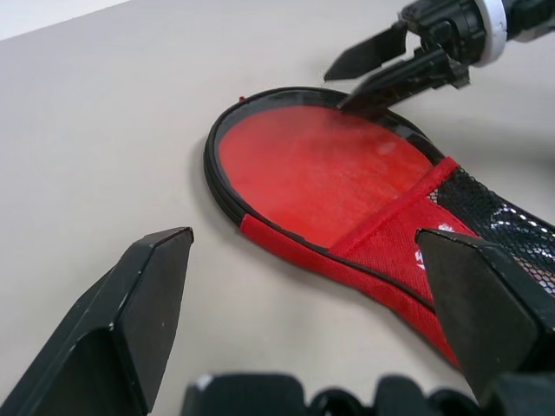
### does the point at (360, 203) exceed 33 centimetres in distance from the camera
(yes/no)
no

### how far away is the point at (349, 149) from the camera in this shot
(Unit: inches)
Roughly 10.7 inches from the viewpoint.

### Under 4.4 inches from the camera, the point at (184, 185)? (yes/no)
no

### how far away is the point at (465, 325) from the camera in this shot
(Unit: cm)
Roughly 7.8 centimetres.

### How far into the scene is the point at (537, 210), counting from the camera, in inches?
It's about 10.3 inches away.

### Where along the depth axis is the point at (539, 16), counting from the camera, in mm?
Around 224 millimetres.

